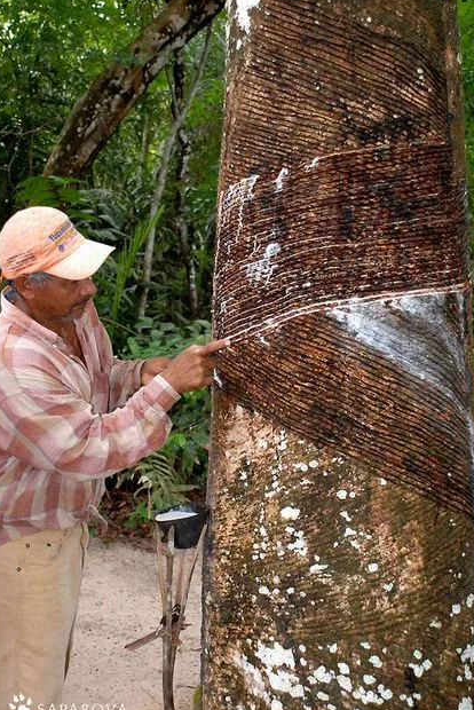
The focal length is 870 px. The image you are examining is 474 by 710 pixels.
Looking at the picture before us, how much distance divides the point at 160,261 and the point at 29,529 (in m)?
5.95

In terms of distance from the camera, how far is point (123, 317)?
7.29 m

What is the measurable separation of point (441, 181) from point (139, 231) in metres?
4.61

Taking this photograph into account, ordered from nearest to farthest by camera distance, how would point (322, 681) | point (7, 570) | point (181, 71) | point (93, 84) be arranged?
point (322, 681)
point (7, 570)
point (93, 84)
point (181, 71)

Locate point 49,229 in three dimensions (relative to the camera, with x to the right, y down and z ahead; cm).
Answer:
(-49, -33, 227)

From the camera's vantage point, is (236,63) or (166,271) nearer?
(236,63)

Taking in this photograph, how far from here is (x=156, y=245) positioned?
8123mm

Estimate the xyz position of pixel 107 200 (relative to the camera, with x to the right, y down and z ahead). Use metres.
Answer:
(-1.17, -1.38, 7.83)

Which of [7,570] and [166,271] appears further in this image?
[166,271]

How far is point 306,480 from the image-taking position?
1.83 m

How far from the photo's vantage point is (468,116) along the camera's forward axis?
8428mm

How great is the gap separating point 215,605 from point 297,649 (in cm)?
24

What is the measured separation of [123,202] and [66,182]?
200 centimetres

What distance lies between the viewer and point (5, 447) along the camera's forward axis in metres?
2.26

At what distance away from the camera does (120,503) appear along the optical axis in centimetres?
641

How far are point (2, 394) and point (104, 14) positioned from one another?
5.68m

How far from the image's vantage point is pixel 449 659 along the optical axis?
1.79 meters

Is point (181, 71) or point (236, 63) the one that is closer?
point (236, 63)

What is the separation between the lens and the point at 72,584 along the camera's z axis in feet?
8.43

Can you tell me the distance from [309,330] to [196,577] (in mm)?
4031

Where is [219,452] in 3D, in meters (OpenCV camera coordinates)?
(-0.04, 0.23, 2.01)

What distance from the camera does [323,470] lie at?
1814mm

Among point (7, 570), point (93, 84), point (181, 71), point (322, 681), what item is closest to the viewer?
point (322, 681)
